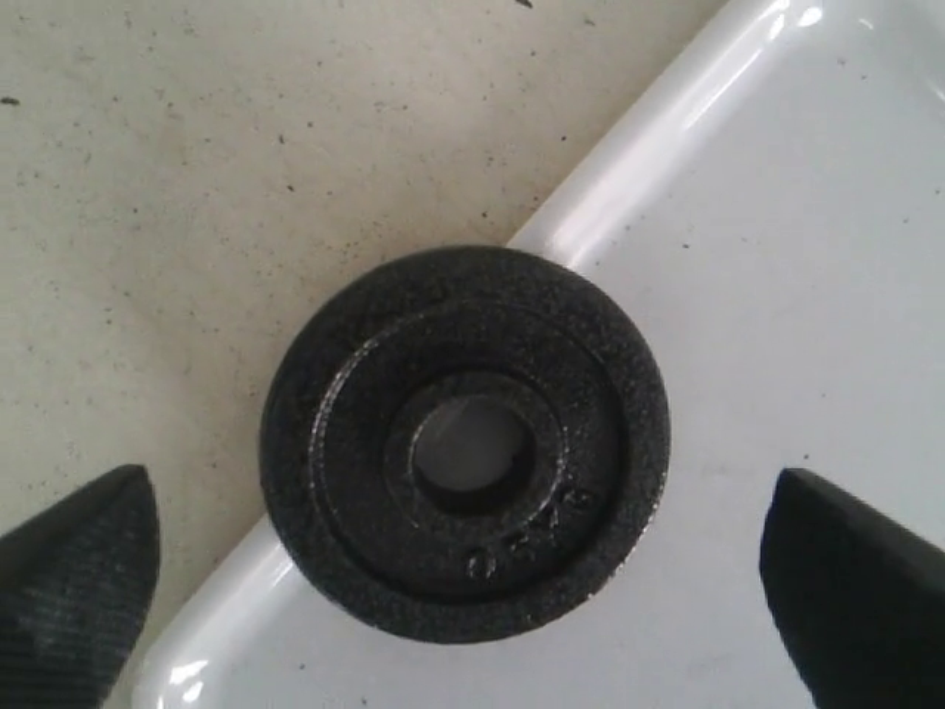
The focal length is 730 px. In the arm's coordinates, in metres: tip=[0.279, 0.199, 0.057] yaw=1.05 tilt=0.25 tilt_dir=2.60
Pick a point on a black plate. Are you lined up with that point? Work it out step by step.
Black plate: at (465, 445)
Spot straight below the gripper: (462, 434)
Offset right in the picture ≈ 0.000 m
Offset up in the picture ≈ -0.002 m
Picture right, in the arm's axes = (cos(yaw), sin(yaw)) = (cos(1.05), sin(1.05)) = (0.498, 0.867)
Picture up, in the arm's axes = (-sin(yaw), cos(yaw)) = (-0.867, 0.498)
Move = offset right * picture right + offset up * picture up = 0.000 * (0.498, 0.867) + (-0.002) * (-0.867, 0.498) = (0.002, -0.001) m
New position = tip + move = (0.279, 0.199) + (0.002, -0.001) = (0.281, 0.198) m
Distance to move = sqrt(0.002^2 + (-0.001)^2) = 0.002 m
Lined up (within 0.02 m)? 0.002 < 0.02, so yes
